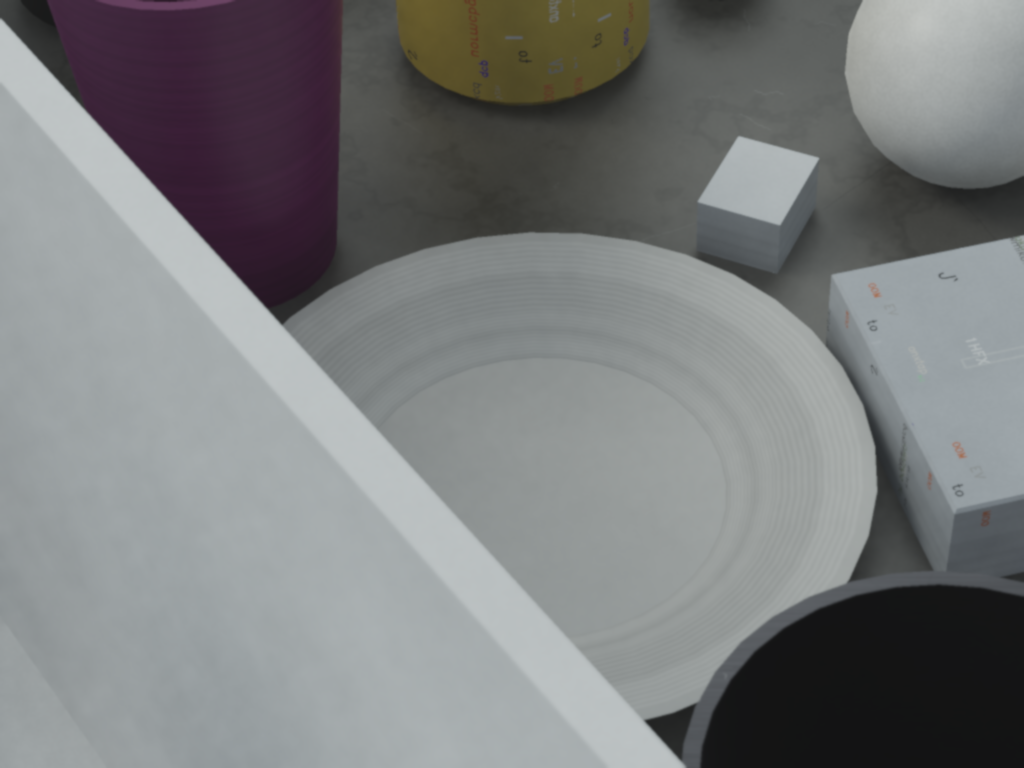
Looking at this photo, what's the depth of the spot at pixel column 591, row 584? Use mm.
=> 561
Am I right that the spot at pixel column 635, row 86 is closer to the camera than the spot at pixel column 255, row 151, or not?
=> No
Which is nearer in depth, the spot at pixel column 42, row 210 or the spot at pixel column 707, row 677?
=> spot at pixel column 42, row 210
